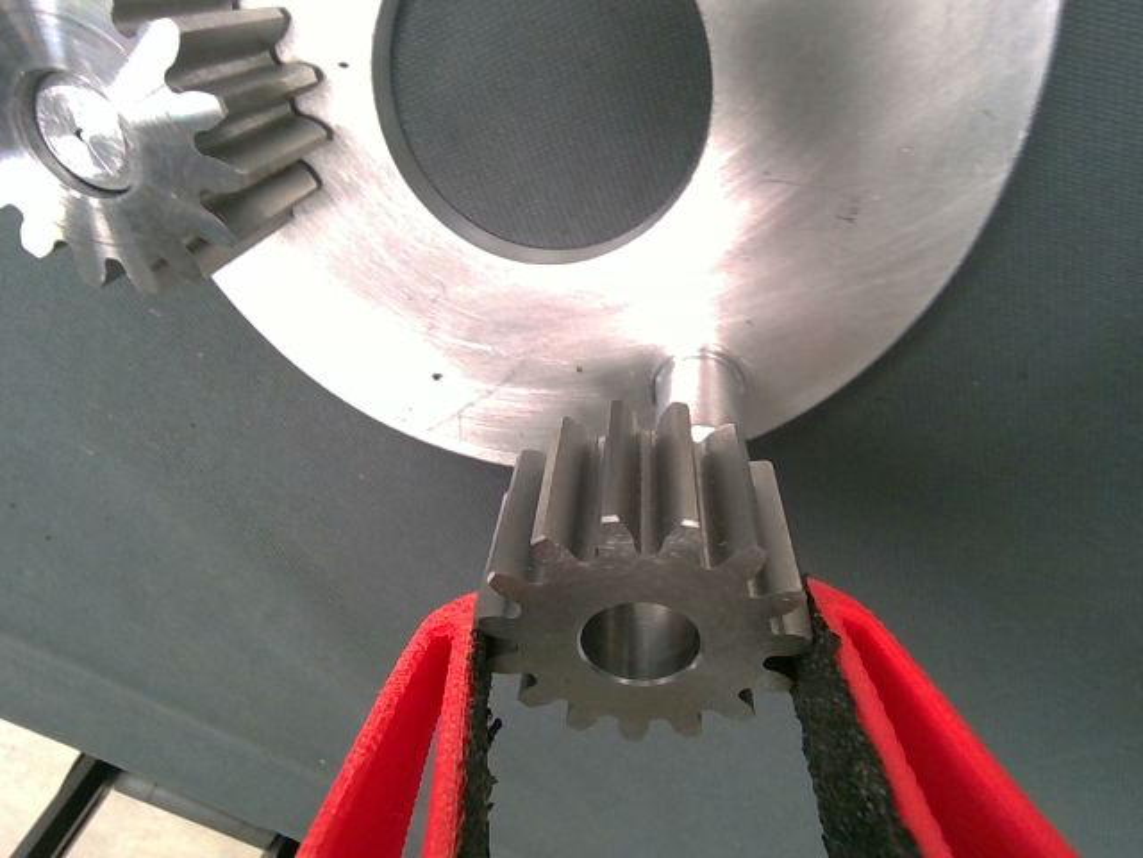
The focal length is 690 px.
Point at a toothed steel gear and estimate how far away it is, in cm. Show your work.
Pixel: (640, 597)
Endpoints: (480, 612), (788, 534)
Size in the image = sqrt((788 - 480)**2 + (612 - 534)**2) = 318 px
Physical size ~ 3.9 cm
Depth = focal length * physical size / size in the image = 690 * 3.9 / 318 = 8.5 cm
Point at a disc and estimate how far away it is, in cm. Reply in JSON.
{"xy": [867, 129], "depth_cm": 10.0}
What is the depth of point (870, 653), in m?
0.077
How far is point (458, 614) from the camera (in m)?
0.087
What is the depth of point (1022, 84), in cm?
9.5
